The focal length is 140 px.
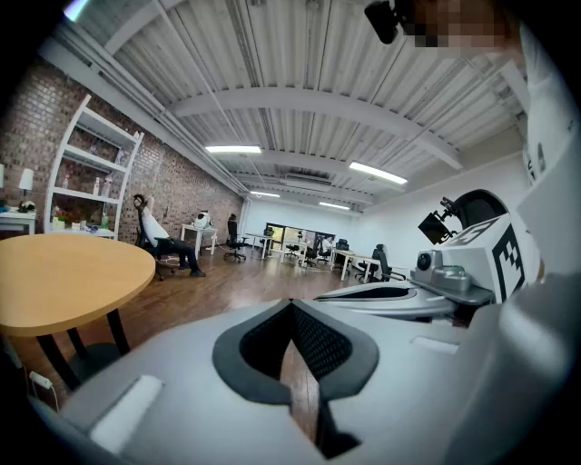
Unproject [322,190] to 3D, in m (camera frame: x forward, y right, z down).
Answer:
(4.285, 1.119, -1.357)

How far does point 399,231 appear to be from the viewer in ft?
10.292

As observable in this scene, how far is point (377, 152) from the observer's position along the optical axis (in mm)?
2225

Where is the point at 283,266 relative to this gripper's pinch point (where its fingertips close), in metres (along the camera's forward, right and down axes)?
(3.938, -0.148, 0.994)

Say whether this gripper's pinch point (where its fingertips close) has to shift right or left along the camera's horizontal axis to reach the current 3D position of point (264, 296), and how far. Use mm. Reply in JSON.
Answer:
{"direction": "left", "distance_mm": 366}

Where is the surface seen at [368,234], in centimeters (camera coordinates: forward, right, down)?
(471.3, 298.9, 10.9)

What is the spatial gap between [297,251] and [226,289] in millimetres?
4218

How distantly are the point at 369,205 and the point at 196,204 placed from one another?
5.969m

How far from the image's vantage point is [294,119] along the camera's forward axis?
1985 mm

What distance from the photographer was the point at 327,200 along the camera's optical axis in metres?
5.273

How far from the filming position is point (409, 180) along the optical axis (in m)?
2.578

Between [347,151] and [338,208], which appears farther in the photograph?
[338,208]

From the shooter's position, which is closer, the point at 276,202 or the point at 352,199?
the point at 352,199

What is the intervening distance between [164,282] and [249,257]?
2.898 m

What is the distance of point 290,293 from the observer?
7.245ft

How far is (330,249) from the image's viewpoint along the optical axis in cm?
525.0

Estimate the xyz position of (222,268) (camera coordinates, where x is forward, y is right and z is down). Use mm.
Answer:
(2773, -1427, 798)

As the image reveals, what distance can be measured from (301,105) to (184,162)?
292.8 centimetres

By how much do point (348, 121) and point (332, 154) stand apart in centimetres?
107.5

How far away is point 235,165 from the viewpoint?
415.5 centimetres

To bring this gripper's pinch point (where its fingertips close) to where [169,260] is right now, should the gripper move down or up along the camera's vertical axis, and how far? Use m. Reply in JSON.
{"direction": "down", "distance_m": 0.542}

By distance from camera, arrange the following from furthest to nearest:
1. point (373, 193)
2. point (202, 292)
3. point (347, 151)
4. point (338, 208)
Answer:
point (338, 208)
point (373, 193)
point (347, 151)
point (202, 292)

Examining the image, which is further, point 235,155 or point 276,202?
point 276,202

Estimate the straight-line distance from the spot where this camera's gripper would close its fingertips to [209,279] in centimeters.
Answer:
248.9

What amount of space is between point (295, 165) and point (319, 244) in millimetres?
2912

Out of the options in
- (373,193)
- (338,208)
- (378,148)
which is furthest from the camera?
(338,208)

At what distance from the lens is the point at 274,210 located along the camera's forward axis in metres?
5.479
